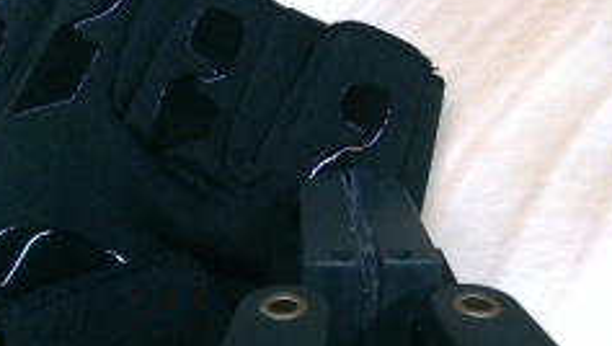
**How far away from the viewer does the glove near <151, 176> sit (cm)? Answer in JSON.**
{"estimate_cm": 10.2}

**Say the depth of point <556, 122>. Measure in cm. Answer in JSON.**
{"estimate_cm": 13.0}

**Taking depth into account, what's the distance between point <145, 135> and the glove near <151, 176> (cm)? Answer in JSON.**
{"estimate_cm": 0.8}

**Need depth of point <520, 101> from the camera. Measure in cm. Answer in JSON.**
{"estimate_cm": 13.2}

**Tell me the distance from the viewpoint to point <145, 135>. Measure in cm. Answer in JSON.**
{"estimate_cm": 10.5}

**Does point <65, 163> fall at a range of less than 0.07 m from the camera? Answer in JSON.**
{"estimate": false}

